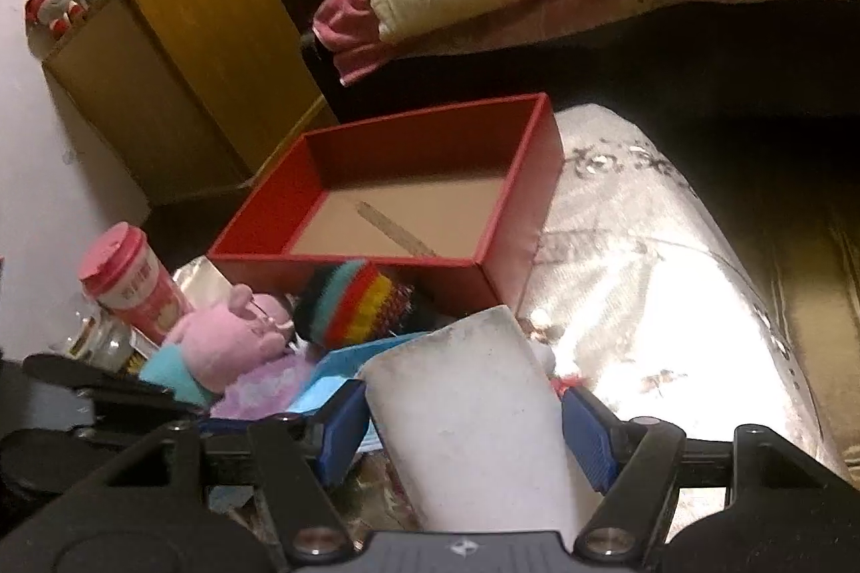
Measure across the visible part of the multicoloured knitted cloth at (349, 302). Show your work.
Physical size ≈ 7.5 cm
Edge pixels: (293, 315), (412, 289)
Apparent size = √((412 - 293)² + (315 - 289)²) = 122 px
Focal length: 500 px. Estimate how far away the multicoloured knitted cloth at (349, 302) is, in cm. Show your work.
Distance from the camera = focal length · physical size / apparent size = 500 · 7.5 / 122 = 30.7 cm
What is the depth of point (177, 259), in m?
1.13
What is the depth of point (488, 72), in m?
0.56
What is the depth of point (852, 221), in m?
0.55
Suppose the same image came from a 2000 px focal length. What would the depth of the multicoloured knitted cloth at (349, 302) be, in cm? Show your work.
Distance from the camera = focal length · physical size / apparent size = 2000 · 7.5 / 122 = 123.0 cm
